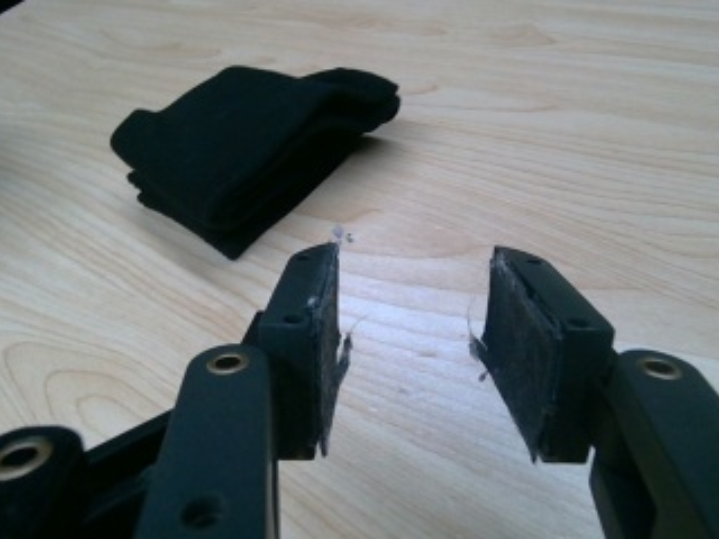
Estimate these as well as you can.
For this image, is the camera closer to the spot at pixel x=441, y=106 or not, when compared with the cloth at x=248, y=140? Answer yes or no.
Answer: No.
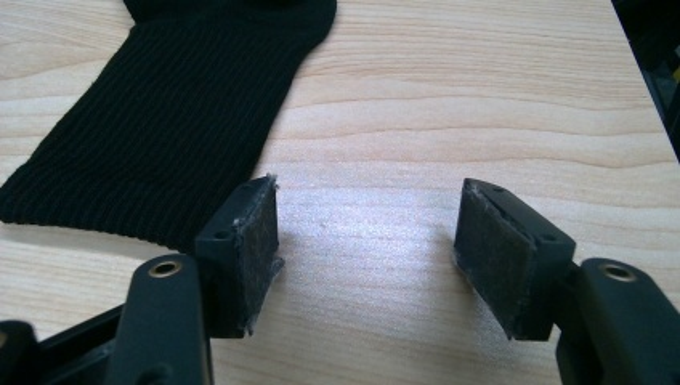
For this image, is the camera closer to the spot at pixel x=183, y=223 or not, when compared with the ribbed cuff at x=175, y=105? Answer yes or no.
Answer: Yes.
